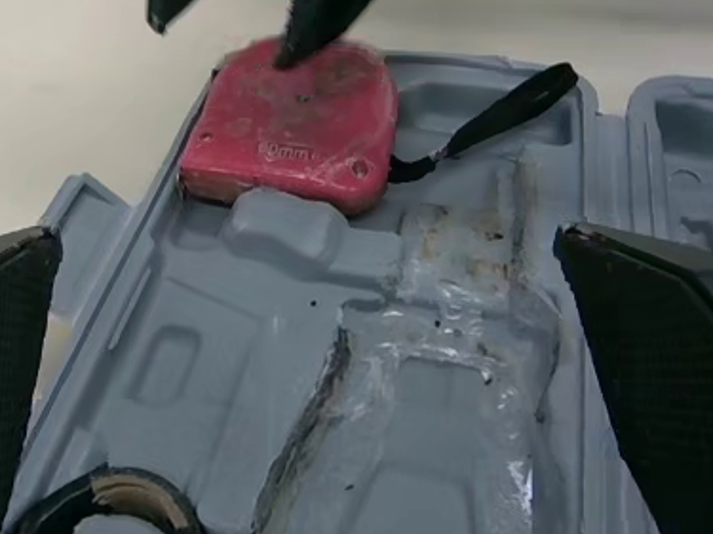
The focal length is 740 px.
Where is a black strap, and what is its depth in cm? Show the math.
Location: (544, 90)
Edge pixels: (390, 181), (575, 72)
Size in the image = √((575 - 390)² + (181 - 72)²) = 215 px
Real size ≈ 6.3 cm
Distance = focal length × real size / size in the image = 740 × 6.3 / 215 = 21.7 cm
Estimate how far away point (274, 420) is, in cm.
16.7
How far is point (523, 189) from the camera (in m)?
0.205
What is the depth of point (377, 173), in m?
0.209
